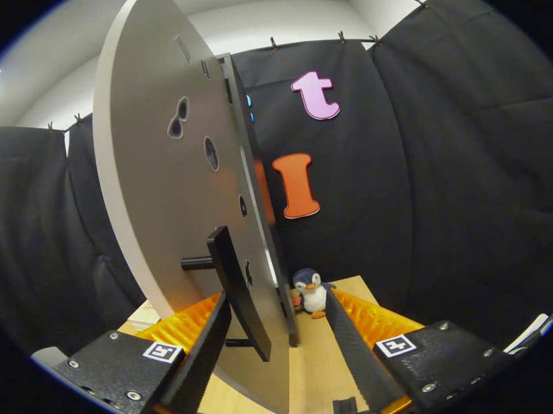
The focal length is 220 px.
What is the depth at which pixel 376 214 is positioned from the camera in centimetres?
84.6

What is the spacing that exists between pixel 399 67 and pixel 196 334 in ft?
3.56

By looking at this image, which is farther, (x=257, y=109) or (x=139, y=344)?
(x=257, y=109)

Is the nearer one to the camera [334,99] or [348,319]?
[348,319]

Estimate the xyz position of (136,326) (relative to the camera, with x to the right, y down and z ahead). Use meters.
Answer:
(-0.518, 0.516, 0.590)

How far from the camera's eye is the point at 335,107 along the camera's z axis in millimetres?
789

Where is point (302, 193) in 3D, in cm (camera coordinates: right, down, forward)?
(10.1, -6.2, 87.8)

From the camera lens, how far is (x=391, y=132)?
2.481ft

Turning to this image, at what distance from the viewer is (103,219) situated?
911 millimetres

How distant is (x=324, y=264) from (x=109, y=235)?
1.09 m

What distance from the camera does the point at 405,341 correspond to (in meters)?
0.07

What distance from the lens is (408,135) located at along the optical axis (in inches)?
29.95

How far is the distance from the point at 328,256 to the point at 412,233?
1.278ft

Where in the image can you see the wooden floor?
(314, 369)

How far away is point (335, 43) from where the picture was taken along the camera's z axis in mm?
716

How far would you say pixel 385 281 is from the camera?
2.980ft

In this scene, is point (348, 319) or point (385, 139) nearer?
point (348, 319)

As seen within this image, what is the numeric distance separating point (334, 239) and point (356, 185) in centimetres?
27.2
